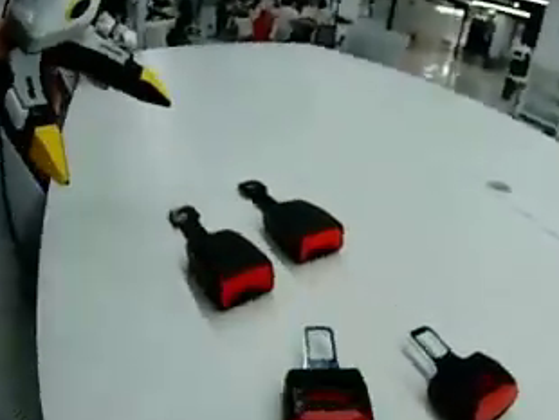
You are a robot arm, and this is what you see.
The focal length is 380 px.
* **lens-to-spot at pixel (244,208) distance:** 46.4 cm
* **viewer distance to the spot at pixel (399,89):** 115.6 cm
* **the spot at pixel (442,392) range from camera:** 20.4 cm
